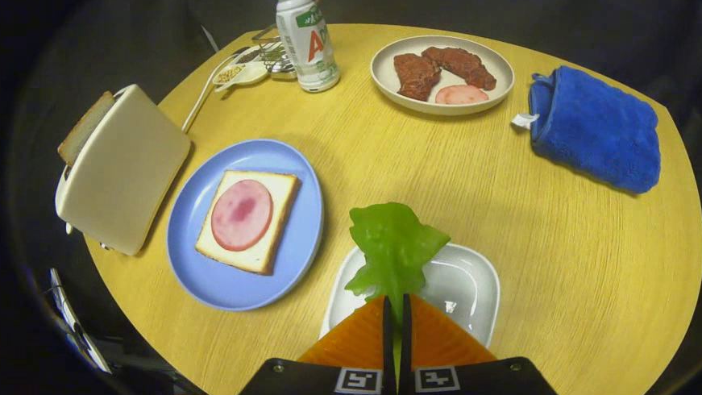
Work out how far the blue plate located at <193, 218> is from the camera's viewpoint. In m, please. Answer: about 0.286 meters
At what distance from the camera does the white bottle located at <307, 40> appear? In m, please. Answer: about 0.279 meters
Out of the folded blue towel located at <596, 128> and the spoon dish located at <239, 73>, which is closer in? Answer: the folded blue towel
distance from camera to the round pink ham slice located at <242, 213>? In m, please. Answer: about 0.249 meters
